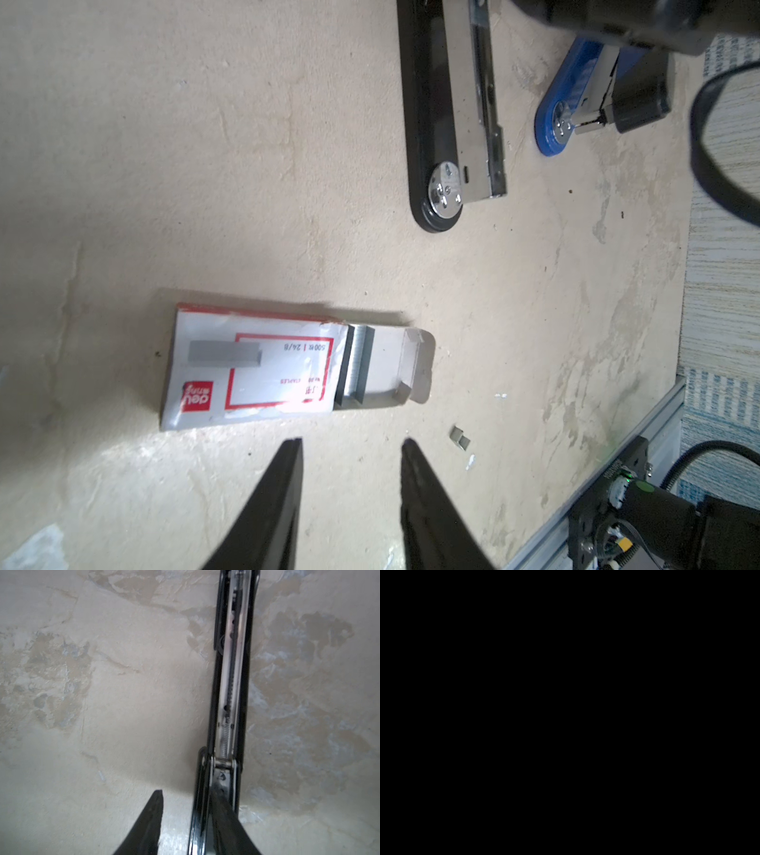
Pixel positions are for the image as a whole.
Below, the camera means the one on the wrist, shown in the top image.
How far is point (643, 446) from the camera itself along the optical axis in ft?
1.500

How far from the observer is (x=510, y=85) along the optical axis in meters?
0.219

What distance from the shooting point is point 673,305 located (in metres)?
0.511

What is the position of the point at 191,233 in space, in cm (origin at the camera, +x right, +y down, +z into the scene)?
(-7.0, -1.8, 11.1)

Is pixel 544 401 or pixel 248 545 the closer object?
pixel 248 545

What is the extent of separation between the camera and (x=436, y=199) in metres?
0.176

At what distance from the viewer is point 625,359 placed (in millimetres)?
412

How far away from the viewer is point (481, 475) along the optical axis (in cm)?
24.7

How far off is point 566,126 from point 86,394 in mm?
313

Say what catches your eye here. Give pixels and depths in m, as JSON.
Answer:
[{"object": "staples", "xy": [357, 364], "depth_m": 0.163}]

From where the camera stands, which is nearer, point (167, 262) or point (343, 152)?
point (167, 262)

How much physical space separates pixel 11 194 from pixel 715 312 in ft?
2.614

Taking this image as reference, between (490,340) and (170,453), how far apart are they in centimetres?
19.8

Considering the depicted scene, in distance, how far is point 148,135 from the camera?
0.328 feet

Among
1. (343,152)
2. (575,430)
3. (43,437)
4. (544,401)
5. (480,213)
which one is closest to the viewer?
(43,437)

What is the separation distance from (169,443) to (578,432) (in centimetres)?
37.2

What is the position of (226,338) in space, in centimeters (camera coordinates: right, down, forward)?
(-5.7, 1.8, 11.2)

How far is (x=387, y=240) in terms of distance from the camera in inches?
6.68
